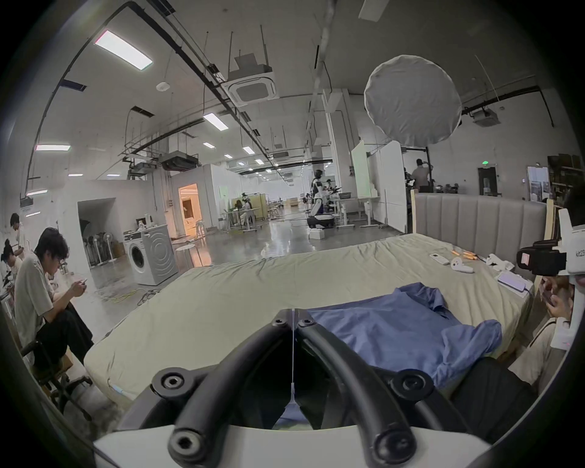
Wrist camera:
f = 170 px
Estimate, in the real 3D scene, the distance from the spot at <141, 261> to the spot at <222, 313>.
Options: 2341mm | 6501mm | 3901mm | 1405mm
2341mm
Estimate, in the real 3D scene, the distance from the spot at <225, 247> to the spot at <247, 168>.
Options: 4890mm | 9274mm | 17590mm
4890mm
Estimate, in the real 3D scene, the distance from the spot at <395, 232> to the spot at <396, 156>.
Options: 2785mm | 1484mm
1484mm
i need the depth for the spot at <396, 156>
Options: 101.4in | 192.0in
101.4in
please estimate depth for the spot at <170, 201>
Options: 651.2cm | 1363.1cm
651.2cm
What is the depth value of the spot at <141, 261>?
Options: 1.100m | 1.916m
1.916m
